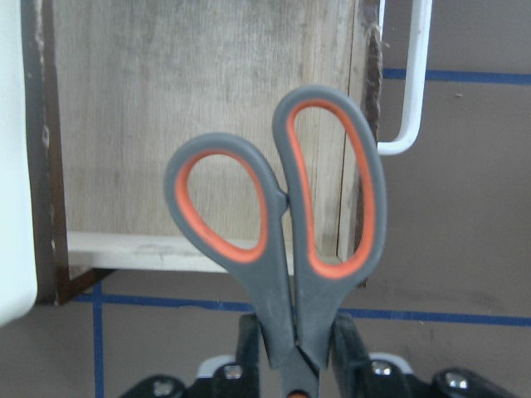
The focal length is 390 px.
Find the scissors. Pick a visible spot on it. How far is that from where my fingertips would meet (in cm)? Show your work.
Where the fingertips would meet: pixel (295, 338), depth ≈ 16.0 cm
Scissors: pixel (297, 343), depth ≈ 14.9 cm
Ahead = object depth - fingertip depth = 14.9 - 16.0 = -1.1 cm
Right of the fingertips ≈ 0.0 cm
Down from the fingertips ≈ -0.2 cm
Distance = √(ahead² + right² + down²) = √((-1.1)² + 0.0² + (-0.2)²) = 1.1 cm
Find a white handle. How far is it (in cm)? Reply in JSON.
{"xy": [410, 128], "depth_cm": 23.9}
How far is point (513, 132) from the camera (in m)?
0.378
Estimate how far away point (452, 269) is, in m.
0.396
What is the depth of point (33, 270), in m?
0.189
